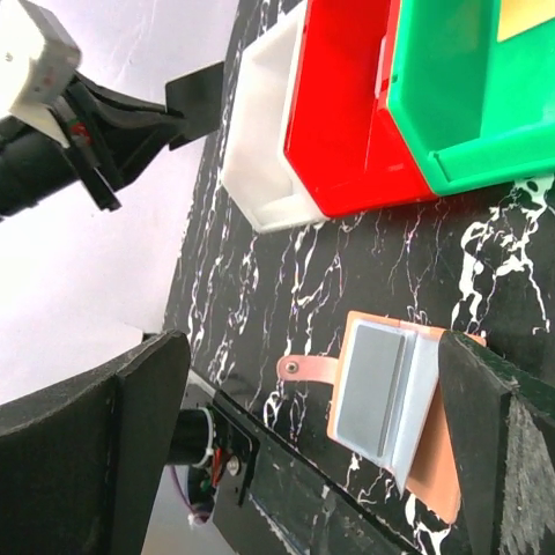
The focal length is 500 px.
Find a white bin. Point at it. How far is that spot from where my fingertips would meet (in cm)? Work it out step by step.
Where the fingertips would meet: pixel (309, 342), depth ≈ 14.9 cm
White bin: pixel (265, 187), depth ≈ 51.0 cm
Forward = object depth − fingertip depth = 51.0 − 14.9 = 36.1 cm
Right of the fingertips ≈ -6.4 cm
Down from the fingertips ≈ -11.4 cm
Straight-line distance = √(forward² + right² + down²) = √(36.1² + (-6.4)² + (-11.4)²) = 38.4 cm
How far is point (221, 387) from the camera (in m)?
0.584
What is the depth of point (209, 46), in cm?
79.3
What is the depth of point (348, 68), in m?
0.422
